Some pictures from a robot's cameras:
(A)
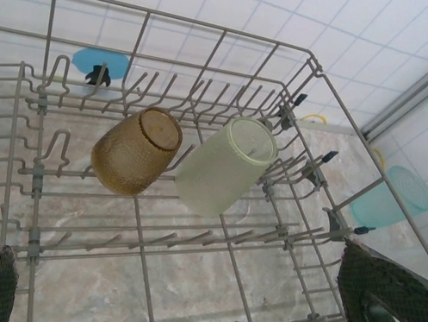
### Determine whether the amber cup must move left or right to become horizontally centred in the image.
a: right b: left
a

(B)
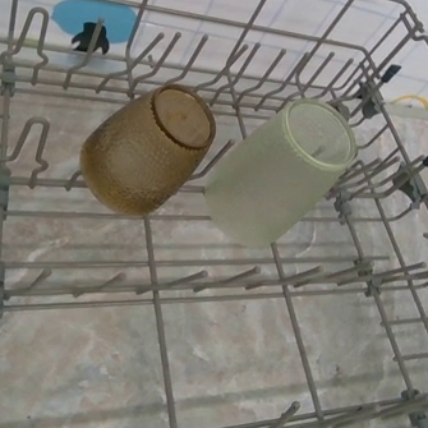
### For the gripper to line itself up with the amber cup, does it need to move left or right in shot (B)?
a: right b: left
b

